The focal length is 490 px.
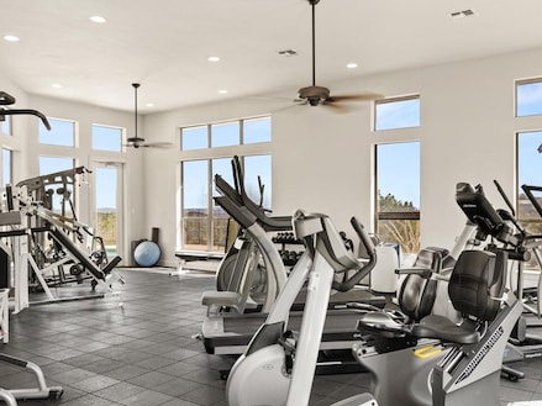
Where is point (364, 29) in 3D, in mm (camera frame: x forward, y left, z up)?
(6049, -1149, 2116)

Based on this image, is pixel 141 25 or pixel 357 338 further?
pixel 141 25

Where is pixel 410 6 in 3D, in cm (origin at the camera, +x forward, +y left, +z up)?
(536, -152, 212)

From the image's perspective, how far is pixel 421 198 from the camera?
24.7ft

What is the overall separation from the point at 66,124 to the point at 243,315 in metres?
7.59

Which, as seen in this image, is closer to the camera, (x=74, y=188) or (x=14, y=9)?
(x=14, y=9)

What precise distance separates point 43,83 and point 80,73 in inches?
41.3

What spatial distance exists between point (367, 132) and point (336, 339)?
5.04 m

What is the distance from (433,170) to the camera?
7.39m

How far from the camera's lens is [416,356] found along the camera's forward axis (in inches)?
106

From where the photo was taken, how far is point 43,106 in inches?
382

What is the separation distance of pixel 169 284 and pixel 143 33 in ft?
13.4

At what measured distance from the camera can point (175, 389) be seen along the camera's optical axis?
346 cm

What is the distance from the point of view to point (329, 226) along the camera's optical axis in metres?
2.07

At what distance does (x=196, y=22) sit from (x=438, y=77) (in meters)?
3.70

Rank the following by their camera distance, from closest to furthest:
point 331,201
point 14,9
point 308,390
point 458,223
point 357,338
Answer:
point 308,390 < point 357,338 < point 14,9 < point 458,223 < point 331,201

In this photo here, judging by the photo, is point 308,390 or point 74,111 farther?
point 74,111

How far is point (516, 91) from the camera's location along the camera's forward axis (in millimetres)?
6842

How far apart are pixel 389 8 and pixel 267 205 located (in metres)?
5.04

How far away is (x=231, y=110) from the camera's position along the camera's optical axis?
1009 centimetres

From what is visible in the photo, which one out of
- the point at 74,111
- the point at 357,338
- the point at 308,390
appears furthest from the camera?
the point at 74,111

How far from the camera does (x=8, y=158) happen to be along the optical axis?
8.97m

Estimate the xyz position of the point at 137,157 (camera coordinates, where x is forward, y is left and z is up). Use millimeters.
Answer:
(11502, 3028, 1033)
